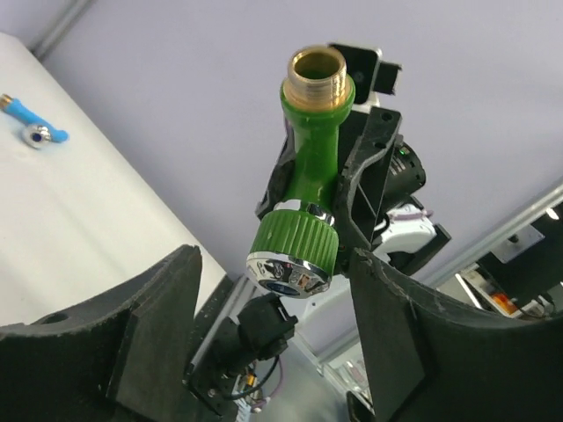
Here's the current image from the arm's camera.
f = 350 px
The left/right gap between the gripper fingers and the chrome-capped knob at (286,268) measures 0.005 meters right.
Looking through the camera, the chrome-capped knob at (286,268) is about 0.136 meters away.
